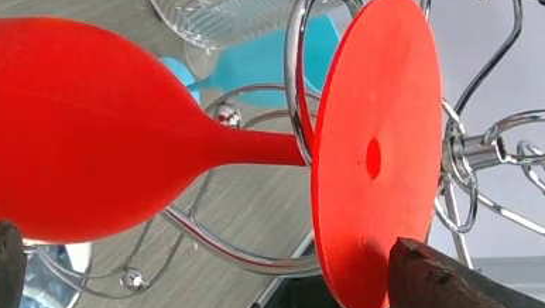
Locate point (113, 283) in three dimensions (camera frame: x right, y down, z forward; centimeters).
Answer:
(-13.3, 10.8, 49.6)

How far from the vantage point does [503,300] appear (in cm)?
10.1

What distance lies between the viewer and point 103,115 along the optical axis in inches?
7.30

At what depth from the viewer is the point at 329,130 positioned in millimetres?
132

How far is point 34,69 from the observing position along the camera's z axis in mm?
194

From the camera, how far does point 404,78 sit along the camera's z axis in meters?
0.161

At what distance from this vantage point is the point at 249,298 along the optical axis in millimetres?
638

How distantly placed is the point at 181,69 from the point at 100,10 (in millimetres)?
102

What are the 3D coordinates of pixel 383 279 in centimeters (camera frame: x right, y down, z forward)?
(2.7, 3.2, 15.6)

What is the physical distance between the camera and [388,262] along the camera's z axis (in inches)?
5.84

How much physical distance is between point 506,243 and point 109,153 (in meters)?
0.821

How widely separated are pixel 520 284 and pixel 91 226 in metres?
0.470

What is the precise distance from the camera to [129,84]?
0.191 meters

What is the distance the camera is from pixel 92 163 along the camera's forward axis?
0.611 feet

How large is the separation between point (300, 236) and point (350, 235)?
23.63 inches

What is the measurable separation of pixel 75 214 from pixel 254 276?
475 millimetres

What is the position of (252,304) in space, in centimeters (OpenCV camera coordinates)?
(-2.3, 15.8, 64.0)

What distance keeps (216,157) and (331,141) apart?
0.050 metres
